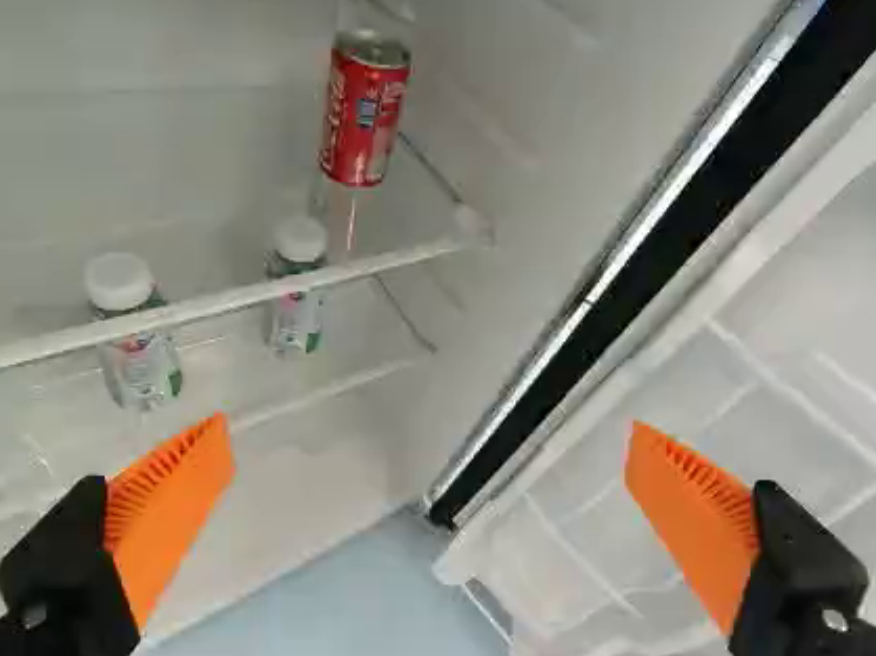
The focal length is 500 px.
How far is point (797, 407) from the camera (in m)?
0.232
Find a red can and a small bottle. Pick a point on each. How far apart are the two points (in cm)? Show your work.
Red can: at (369, 63), depth ≈ 33.8 cm
Small bottle: at (143, 372), depth ≈ 38.0 cm
Gap across the image ≈ 27.7 cm
Depth gap = 38.0 - 33.8 = 4.2 cm
Total distance = √(gap across the image² + depth gap²) = √(27.7² + 4.2²) = 28.0 cm
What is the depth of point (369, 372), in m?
0.511
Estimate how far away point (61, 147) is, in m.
0.426
